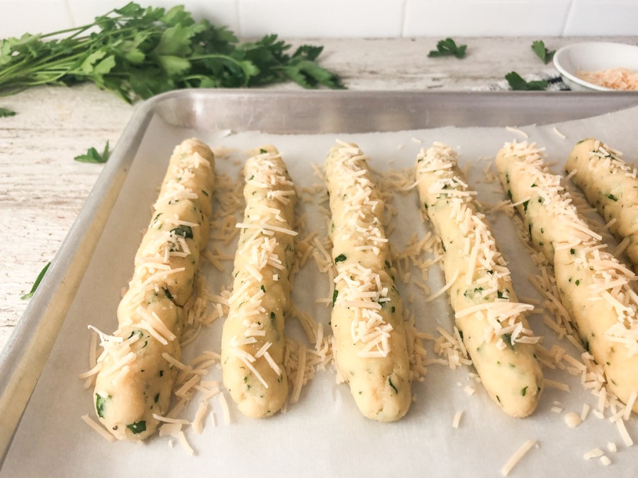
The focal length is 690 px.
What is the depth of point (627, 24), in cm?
67.5
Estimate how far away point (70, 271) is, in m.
0.448
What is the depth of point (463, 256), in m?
0.452
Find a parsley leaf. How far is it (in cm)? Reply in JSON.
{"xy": [448, 49], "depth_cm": 65.6}
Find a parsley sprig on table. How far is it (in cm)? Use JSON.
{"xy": [524, 84], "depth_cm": 59.6}
